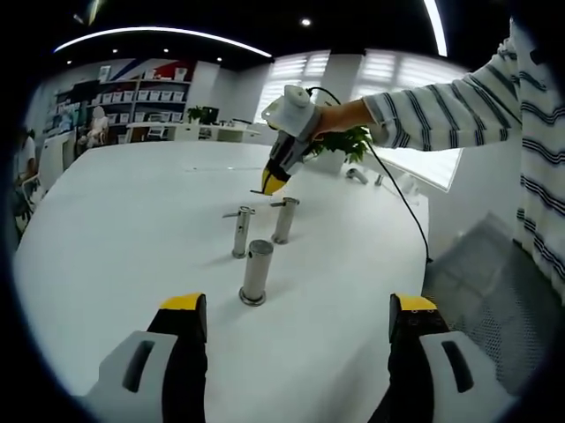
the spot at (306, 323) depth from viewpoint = 156 millimeters
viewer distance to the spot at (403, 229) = 472 millimeters
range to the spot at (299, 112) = 239 millimeters
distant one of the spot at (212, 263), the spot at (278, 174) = The spot at (278, 174)
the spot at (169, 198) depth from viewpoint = 289 millimeters
